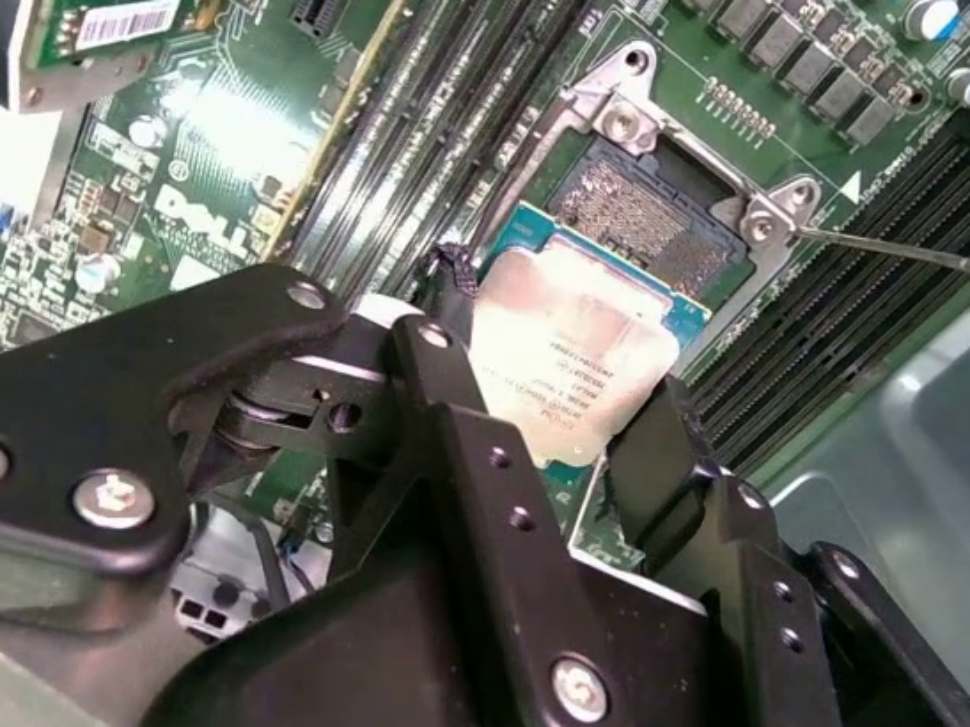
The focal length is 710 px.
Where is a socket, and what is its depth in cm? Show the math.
Position in the image: (655, 203)
Edge pixels: (568, 170), (722, 275)
Span in the image = √((722 − 568)² + (275 − 170)²) = 186 px
Actual span ≈ 5.2 cm
Distance from the camera = focal length × actual span ÷ span in the image = 710 × 5.2 ÷ 186 = 19.8 cm
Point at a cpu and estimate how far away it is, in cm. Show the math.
Position in the image: (577, 348)
Edge pixels: (475, 297), (644, 398)
Span in the image = √((644 − 475)² + (398 − 297)²) = 197 px
Actual span ≈ 4.1 cm
Distance from the camera = focal length × actual span ÷ span in the image = 710 × 4.1 ÷ 197 = 14.8 cm
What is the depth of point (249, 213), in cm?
19.1
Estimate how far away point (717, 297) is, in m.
0.20
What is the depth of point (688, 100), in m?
0.17
